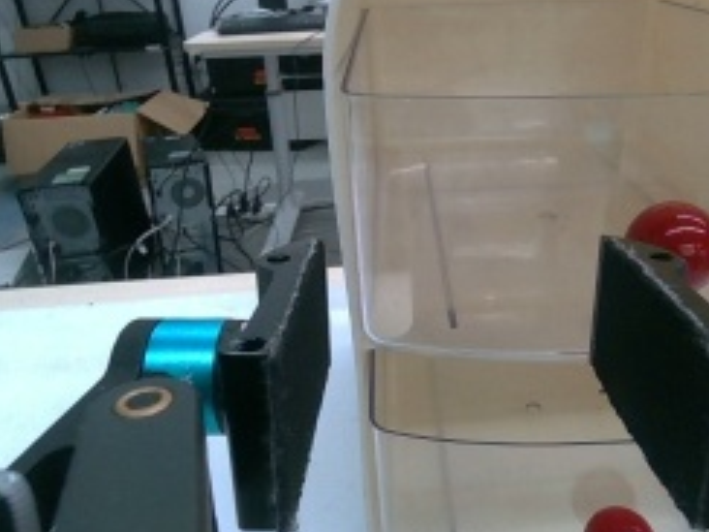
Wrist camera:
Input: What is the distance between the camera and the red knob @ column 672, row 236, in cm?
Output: 9 cm
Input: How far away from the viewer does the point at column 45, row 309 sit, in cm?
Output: 37 cm
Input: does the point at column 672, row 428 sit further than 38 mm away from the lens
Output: yes
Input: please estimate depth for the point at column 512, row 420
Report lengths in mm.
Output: 241 mm
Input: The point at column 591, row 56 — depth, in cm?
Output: 26 cm
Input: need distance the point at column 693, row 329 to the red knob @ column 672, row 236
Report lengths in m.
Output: 0.02 m
